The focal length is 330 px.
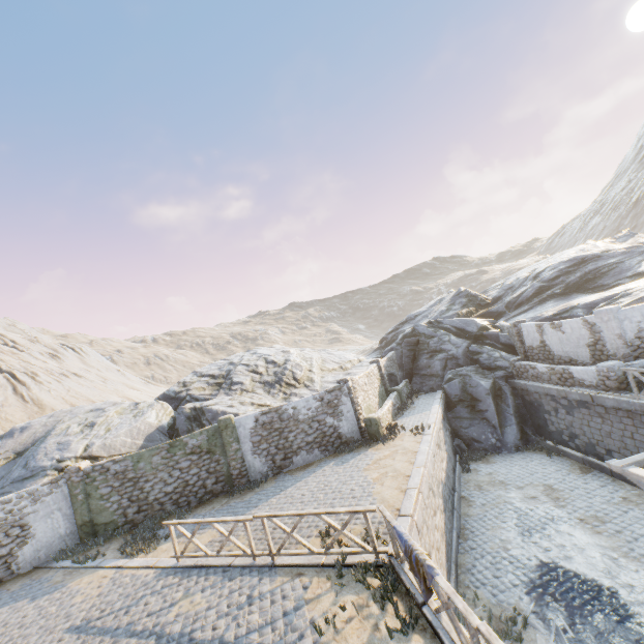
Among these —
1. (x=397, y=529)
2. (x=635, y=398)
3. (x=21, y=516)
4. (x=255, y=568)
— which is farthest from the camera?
(x=21, y=516)

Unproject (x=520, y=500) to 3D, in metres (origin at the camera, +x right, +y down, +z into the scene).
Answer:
(8.12, 7.34, 13.57)

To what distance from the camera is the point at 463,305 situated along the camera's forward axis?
29441mm

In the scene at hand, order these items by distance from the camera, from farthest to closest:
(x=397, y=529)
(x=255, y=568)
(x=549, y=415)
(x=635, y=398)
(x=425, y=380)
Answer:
(x=425, y=380) > (x=549, y=415) > (x=635, y=398) > (x=255, y=568) > (x=397, y=529)

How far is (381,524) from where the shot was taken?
29.2 feet

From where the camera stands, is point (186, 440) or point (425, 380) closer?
point (186, 440)

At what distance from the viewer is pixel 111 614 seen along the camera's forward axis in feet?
27.9

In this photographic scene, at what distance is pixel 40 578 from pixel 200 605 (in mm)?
8521

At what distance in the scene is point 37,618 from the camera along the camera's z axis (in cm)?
930

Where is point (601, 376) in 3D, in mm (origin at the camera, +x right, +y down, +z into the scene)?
(11158, 2197, 13247)

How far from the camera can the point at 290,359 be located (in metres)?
26.0

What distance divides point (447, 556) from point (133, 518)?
1247 cm

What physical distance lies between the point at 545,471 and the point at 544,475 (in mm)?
389

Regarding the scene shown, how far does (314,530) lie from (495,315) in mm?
24508

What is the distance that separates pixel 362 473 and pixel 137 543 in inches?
332

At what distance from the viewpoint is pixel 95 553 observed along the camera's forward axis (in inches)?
493

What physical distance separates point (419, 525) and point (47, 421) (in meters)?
21.7

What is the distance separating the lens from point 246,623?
6829mm

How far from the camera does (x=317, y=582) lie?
7.43 metres

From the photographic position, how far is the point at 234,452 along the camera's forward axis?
14.9 meters

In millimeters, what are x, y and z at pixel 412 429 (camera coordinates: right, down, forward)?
(4212, 5010, 15398)

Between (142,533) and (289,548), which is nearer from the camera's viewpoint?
(289,548)
